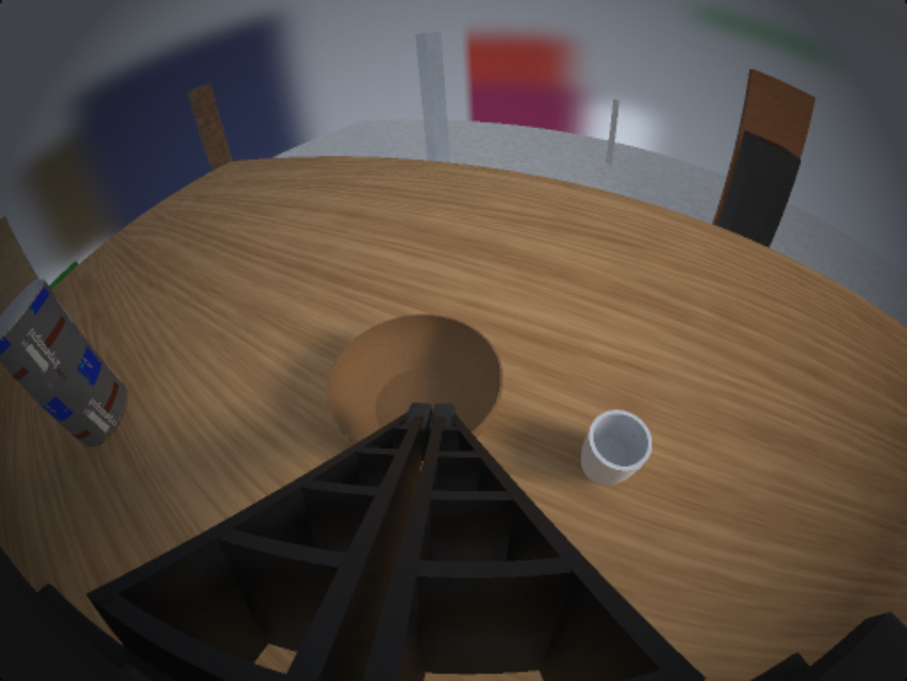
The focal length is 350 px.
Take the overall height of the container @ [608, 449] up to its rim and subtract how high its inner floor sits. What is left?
2 cm
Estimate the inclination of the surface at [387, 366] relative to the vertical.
53°
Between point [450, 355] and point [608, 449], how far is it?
10 cm
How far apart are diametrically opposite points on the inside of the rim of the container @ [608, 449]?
3 cm
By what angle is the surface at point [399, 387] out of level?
1°
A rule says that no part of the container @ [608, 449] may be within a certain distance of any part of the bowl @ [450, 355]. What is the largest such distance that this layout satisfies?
4 cm
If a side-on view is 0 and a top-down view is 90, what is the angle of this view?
46°
